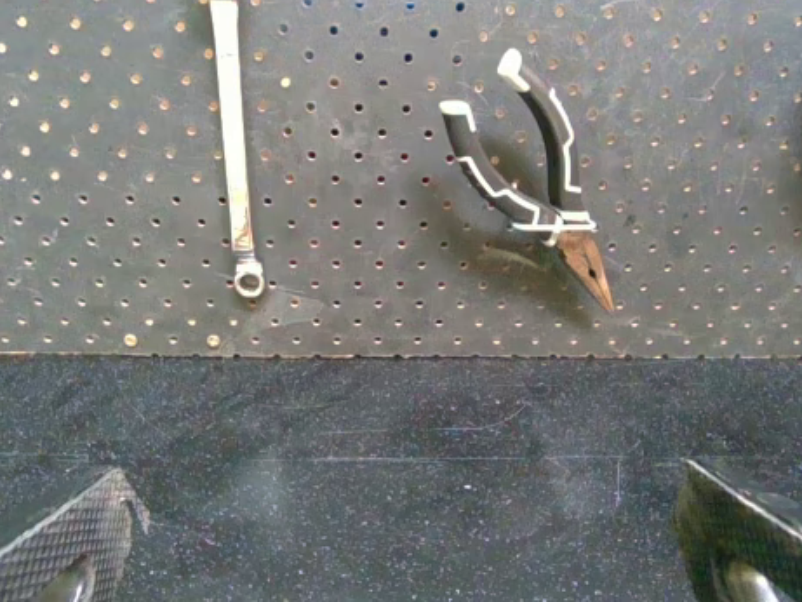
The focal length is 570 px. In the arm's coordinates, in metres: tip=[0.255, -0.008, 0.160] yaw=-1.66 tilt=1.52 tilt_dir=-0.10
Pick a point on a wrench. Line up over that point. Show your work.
Wrench: pixel (247, 256)
Going straight down, the gripper lands: below the image
Offset right in the image ≈ -0.094 m
Offset up in the image ≈ 0.232 m
Image right, in the arm's axes = (cos(yaw), sin(yaw)) = (cos(-1.66), sin(-1.66)) = (-0.089, -0.996)
Image up, in the arm's axes = (-sin(yaw), cos(yaw)) = (0.996, -0.089)
Move = offset right × image right + offset up × image up = -0.094 × (-0.089, -0.996) + 0.232 × (0.996, -0.089) = (0.239, 0.073) m
Target = tip + move = (0.255, -0.008) + (0.239, 0.073) = (0.494, 0.065) m
Distance to move = √(0.239² + 0.073²) = 0.250 m
Lined up before the move (within 0.02 m)? 0.250 ≥ 0.02, so no
